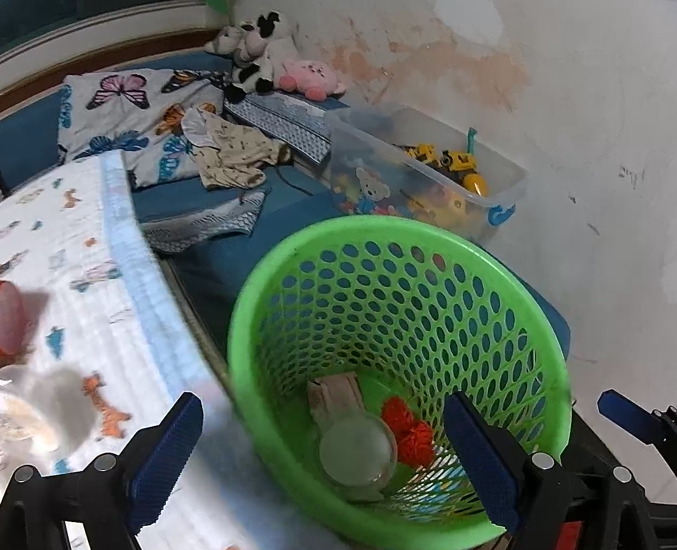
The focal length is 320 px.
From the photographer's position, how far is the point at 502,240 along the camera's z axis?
31.63 inches

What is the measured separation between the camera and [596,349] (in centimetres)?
66.0

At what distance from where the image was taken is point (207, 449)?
0.145 m

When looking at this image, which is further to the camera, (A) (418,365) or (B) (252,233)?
(B) (252,233)

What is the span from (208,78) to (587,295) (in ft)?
4.428

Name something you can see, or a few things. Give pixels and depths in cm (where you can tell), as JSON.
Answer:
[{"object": "green perforated basket", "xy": [401, 276], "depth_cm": 33.0}, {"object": "clear plastic cup", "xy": [357, 448]}]

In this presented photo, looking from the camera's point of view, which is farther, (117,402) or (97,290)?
(97,290)

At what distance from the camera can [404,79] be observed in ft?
2.648

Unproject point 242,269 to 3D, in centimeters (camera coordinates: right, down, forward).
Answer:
(-19.4, -1.3, 64.1)

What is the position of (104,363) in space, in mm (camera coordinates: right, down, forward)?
(-152, 54, 165)

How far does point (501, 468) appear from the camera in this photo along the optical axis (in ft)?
0.215

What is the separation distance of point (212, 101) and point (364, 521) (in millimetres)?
1205

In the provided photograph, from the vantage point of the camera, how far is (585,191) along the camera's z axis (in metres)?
0.577

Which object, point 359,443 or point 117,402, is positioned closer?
point 117,402

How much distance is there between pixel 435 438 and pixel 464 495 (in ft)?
0.455

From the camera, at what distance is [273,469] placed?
139mm

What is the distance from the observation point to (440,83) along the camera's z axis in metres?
0.738

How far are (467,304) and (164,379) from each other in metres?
0.281
